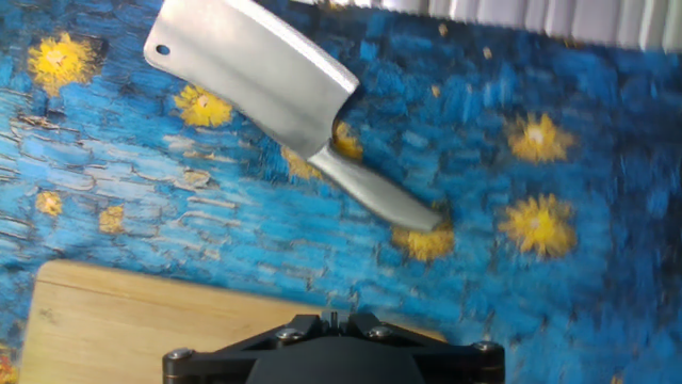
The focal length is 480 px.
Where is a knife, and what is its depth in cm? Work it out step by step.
Pixel: (221, 43)
Endpoints: (281, 144), (336, 61)
Size in pixels = sqrt((336 - 281)**2 + (144 - 61)**2) = 100 px
Real size ~ 8.1 cm
Distance = focal length * real size / size in pixels = 480 * 8.1 / 100 = 38.9 cm
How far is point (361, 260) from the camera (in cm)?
40.0
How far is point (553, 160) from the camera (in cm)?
39.8
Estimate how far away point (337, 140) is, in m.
0.398
